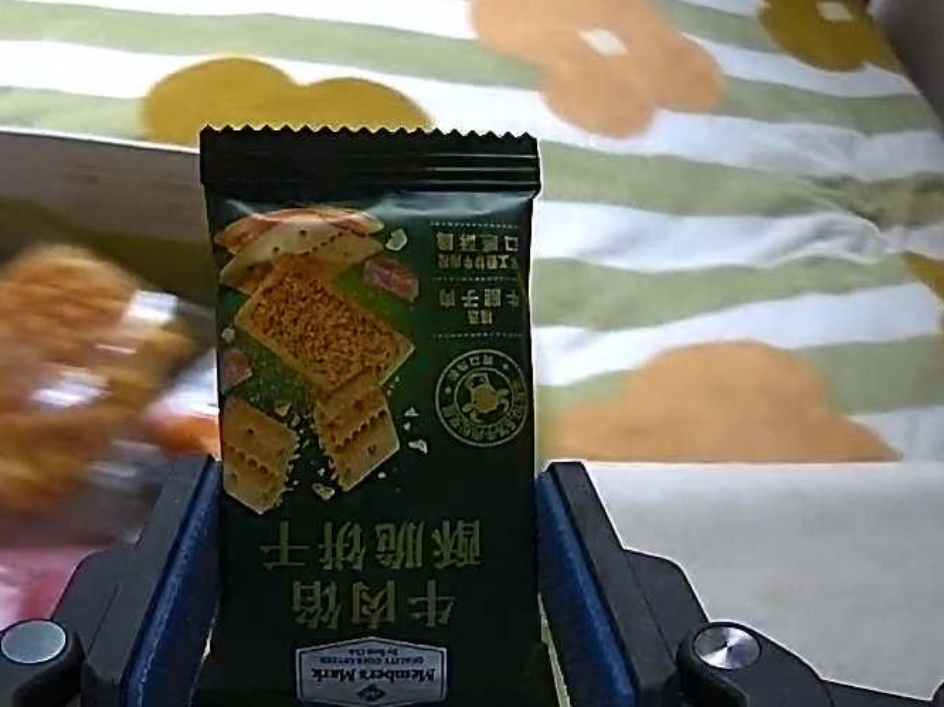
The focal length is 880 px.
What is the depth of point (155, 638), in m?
0.084
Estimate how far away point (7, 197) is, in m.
0.313
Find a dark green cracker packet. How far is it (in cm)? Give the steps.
Position in the image: (379, 611)
Opposite edges: (225, 452), (534, 457)
Span in pixels = √((534 − 225)² + (457 − 452)²) = 309 px
True span ≈ 4.4 cm
Distance = focal length × true span / span in pixels = 880 × 4.4 / 309 = 12.5 cm
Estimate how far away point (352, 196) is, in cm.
12.7
